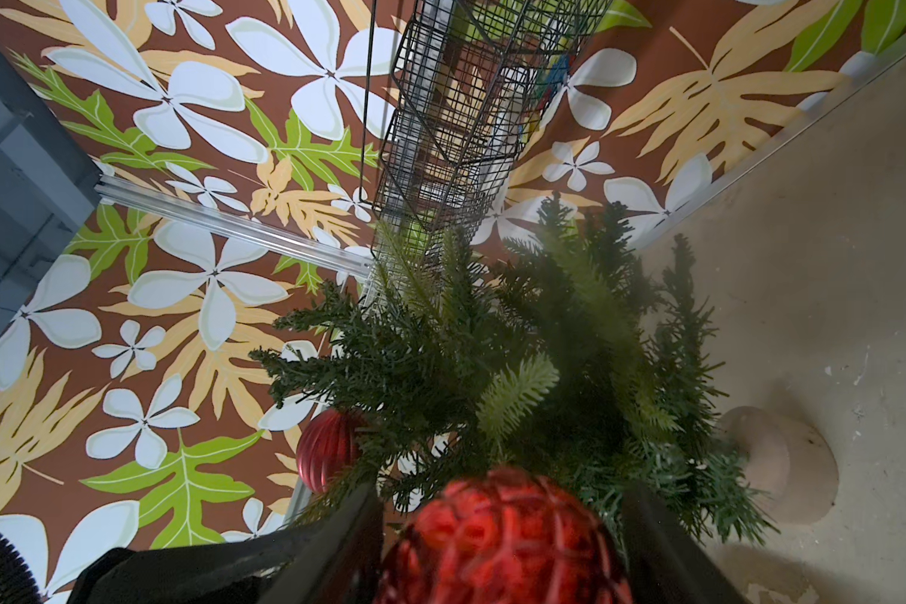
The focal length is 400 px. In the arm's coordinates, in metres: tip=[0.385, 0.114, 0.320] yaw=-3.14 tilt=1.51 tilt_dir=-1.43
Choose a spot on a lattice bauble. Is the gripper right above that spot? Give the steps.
Lattice bauble: at (502, 558)
Where the gripper would land: right of the picture
Error right in the picture: about 0.016 m, after correcting for the viewing angle (in raw pixels, the point is left of the landing spot)
Error up in the picture: about -0.017 m
Picture right, in the arm's axes = (cos(yaw), sin(yaw)) = (cos(-3.14), sin(-3.14)) = (-1.000, -0.002)
Picture up, in the arm's axes = (-sin(yaw), cos(yaw)) = (0.002, -1.000)
Move = error right * picture right + error up * picture up = 0.016 * (-1.000, -0.002) + (-0.017) * (0.002, -1.000) = (-0.016, 0.017) m
Goal = tip + move = (0.385, 0.114) + (-0.016, 0.017) = (0.369, 0.131) m
Length of the move = sqrt((-0.016)^2 + 0.017^2) = 0.023 m
Lined up (within 0.02 m)? 0.023 >= 0.02, so no
